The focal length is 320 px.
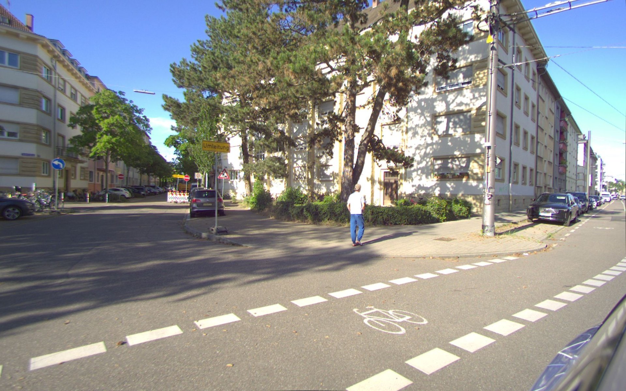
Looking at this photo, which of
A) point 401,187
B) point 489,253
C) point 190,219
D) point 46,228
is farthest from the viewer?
point 401,187

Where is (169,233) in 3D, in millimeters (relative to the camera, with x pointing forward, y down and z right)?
(10848, 1350, -4683)

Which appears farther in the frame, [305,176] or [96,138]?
[96,138]

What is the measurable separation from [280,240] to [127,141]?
31762 millimetres

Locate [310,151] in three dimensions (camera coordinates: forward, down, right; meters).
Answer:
(33.23, -4.01, 0.15)

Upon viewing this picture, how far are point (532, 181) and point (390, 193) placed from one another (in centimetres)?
1505

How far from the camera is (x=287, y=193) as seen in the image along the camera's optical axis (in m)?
29.2

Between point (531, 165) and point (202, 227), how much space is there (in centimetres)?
3193

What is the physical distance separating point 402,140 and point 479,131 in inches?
226

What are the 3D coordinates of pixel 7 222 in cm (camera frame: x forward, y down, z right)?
(1315, 120, -1227)

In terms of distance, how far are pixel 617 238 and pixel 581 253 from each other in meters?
4.99

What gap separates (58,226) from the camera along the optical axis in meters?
11.9

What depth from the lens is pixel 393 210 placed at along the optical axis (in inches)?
531

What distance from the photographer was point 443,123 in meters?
23.9

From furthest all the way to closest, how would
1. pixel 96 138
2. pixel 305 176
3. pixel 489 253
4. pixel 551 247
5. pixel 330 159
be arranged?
pixel 96 138 → pixel 305 176 → pixel 330 159 → pixel 551 247 → pixel 489 253

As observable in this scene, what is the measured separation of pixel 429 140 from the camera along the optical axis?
80.4ft

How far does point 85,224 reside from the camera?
12.5 metres

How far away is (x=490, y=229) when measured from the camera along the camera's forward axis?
11.5 m

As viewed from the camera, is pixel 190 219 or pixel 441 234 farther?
pixel 190 219

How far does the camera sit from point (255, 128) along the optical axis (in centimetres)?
2575

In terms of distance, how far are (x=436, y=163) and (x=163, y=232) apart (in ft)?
65.5

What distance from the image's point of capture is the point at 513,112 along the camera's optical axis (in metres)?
25.4

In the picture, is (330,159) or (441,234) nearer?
(441,234)
